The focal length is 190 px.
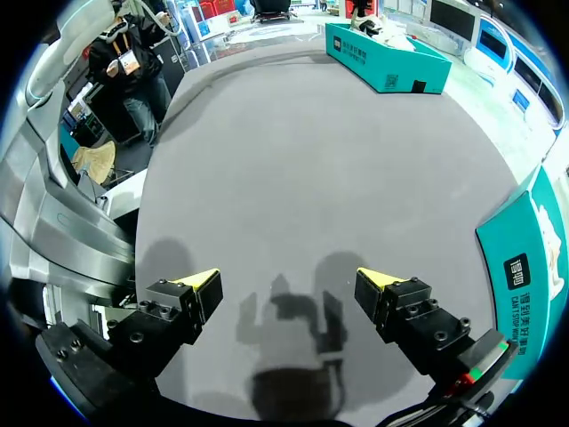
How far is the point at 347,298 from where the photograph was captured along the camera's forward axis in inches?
8.19

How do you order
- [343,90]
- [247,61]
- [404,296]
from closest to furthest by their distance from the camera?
[404,296] → [343,90] → [247,61]

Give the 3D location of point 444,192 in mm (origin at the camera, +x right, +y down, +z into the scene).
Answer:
(281, -22, 252)

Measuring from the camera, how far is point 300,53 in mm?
574

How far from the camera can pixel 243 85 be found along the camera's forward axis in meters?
0.476

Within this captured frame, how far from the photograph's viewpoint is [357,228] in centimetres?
24.9

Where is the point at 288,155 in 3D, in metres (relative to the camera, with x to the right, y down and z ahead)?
(0.000, -0.086, 0.321)

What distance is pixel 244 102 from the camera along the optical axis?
16.69 inches

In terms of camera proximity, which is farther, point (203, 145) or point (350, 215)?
point (203, 145)

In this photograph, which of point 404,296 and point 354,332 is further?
point 354,332

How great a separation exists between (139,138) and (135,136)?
6.9 cm

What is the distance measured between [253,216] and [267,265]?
76 millimetres

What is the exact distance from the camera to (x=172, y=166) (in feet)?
1.155

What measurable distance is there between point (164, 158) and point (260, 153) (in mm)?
247

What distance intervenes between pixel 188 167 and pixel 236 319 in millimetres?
296

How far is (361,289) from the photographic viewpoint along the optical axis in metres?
0.107

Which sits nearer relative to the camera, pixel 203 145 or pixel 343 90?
pixel 203 145

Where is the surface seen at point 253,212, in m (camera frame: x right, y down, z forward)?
(-0.052, 0.011, 0.279)

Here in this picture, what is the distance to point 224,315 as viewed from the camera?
212mm

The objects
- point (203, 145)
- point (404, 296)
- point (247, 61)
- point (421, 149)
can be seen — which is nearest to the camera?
point (404, 296)

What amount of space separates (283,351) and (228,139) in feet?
1.268

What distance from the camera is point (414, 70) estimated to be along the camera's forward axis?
1.068 ft

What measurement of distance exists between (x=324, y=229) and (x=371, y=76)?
0.439 meters
